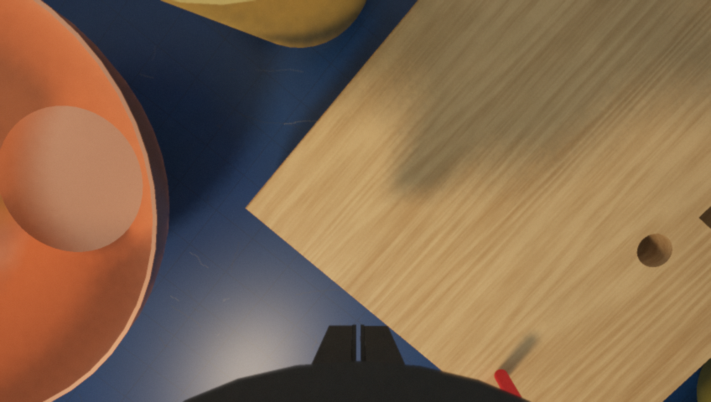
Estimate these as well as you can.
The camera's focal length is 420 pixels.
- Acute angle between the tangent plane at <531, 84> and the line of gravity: 90°
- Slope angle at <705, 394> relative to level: 68°
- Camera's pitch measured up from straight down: 9°
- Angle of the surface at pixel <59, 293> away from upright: 38°
